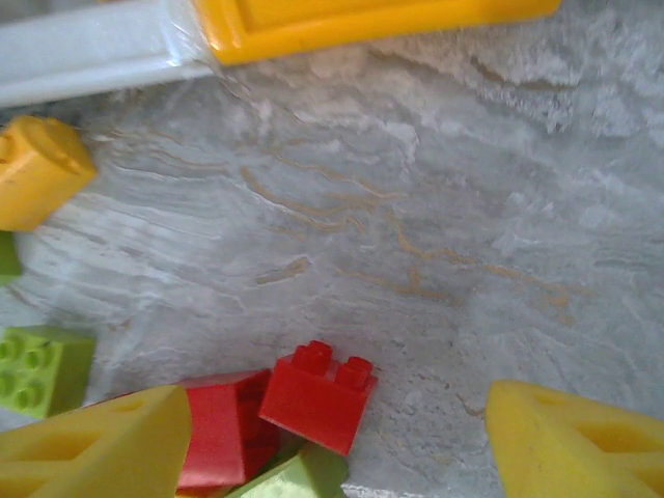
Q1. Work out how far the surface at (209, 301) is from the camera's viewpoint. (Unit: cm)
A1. 17.3 cm

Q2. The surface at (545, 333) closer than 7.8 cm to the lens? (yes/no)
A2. no

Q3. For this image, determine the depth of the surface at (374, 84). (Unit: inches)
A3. 6.6 in

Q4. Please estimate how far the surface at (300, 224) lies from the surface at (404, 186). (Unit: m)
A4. 0.045 m

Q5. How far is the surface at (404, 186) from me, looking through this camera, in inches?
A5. 6.3 in

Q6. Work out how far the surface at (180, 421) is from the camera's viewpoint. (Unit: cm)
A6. 8.9 cm

